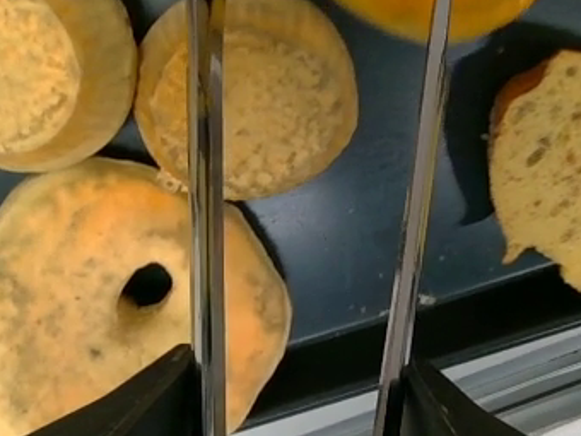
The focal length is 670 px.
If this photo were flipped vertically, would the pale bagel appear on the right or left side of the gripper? left
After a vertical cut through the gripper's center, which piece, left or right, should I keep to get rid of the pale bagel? right
